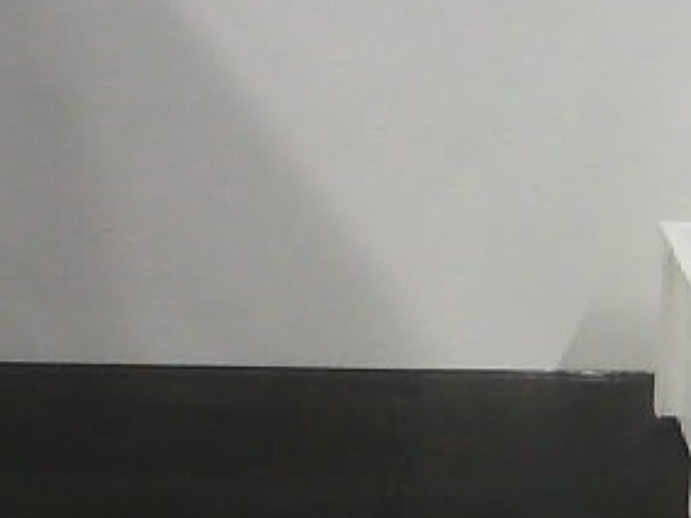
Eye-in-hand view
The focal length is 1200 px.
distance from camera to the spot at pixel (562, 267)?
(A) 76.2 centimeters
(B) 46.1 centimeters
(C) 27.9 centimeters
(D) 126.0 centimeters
A
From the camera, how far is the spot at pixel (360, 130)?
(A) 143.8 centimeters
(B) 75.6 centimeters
B
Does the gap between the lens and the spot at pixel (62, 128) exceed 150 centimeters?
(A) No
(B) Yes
A
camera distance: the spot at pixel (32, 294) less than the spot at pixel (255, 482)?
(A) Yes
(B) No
B
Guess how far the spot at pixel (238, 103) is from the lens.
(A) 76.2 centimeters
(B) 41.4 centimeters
A
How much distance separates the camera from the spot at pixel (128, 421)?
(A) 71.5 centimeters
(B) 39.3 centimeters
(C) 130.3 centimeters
A
